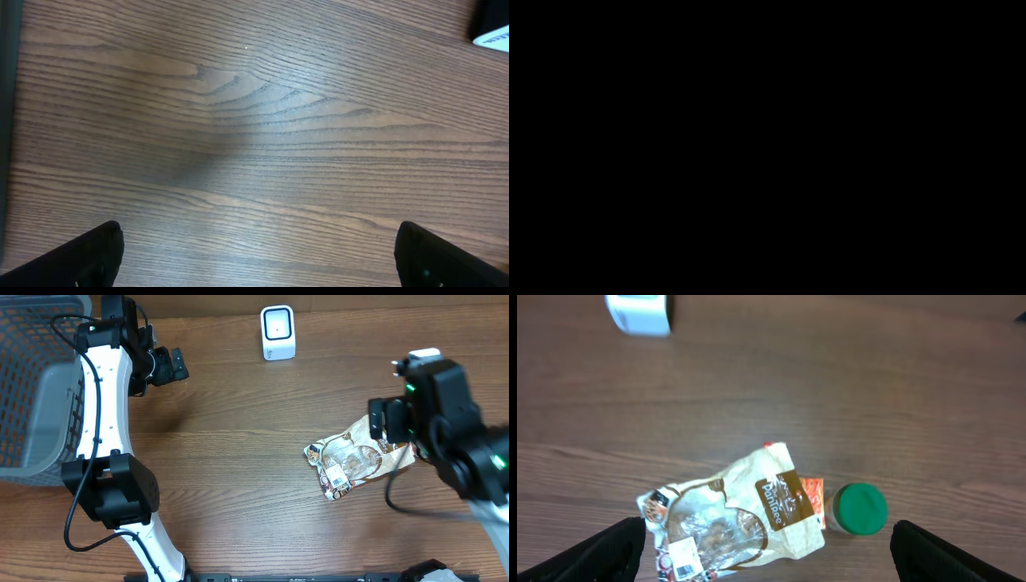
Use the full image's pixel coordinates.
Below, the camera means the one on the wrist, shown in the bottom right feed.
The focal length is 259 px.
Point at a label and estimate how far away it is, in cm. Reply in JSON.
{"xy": [683, 554], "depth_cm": 33.7}
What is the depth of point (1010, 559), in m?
0.411
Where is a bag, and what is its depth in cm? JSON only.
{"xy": [732, 523], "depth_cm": 34.5}
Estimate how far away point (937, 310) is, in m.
0.545
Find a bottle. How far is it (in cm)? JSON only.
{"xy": [859, 509], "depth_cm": 32.8}
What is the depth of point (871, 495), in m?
0.335
